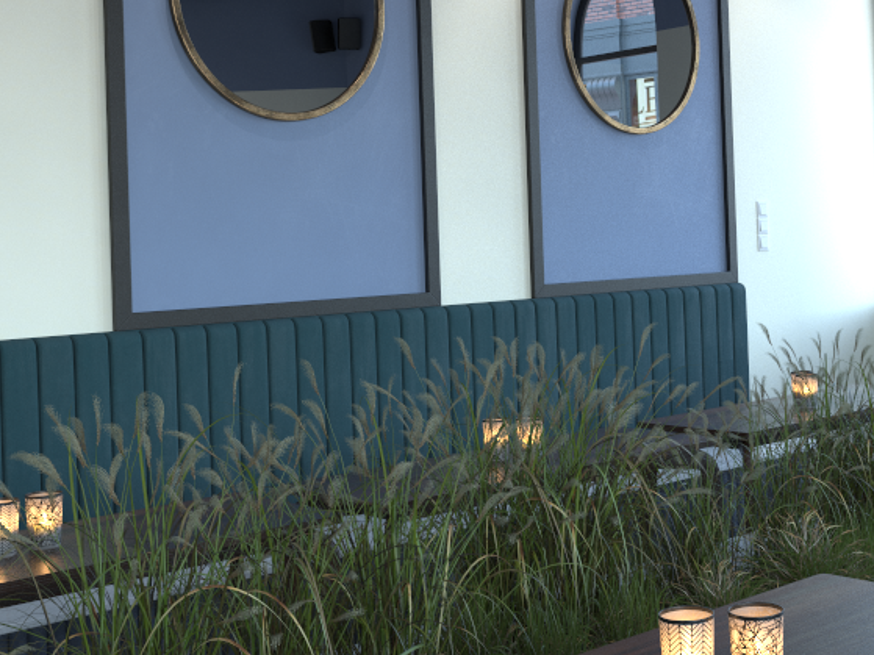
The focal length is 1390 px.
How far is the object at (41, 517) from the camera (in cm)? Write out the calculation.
Opposite edges: (43, 492), (43, 550)
Physical size ≈ 12.9 cm
Size in pixels = 550 - 492 = 58 px
Distance = focal length * physical size / size in pixels = 1390 * 12.9 / 58 = 309.2 cm
